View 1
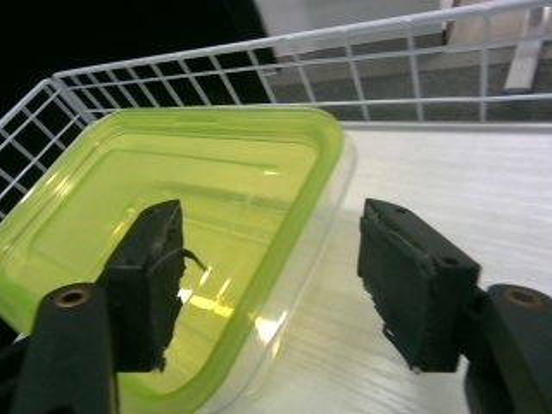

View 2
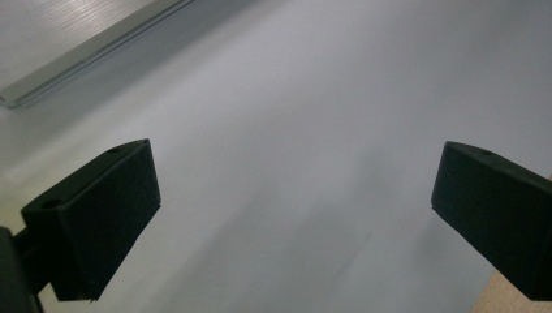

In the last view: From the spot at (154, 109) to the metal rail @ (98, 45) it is 67 mm.
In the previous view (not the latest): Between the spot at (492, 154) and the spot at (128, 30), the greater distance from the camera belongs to the spot at (128, 30).
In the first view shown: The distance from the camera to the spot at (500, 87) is 1345 mm.
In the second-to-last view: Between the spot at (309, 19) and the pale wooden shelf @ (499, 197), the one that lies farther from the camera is the spot at (309, 19).
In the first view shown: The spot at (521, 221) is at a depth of 136 mm.
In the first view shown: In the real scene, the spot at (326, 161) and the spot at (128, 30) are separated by 1339 mm, point to point.
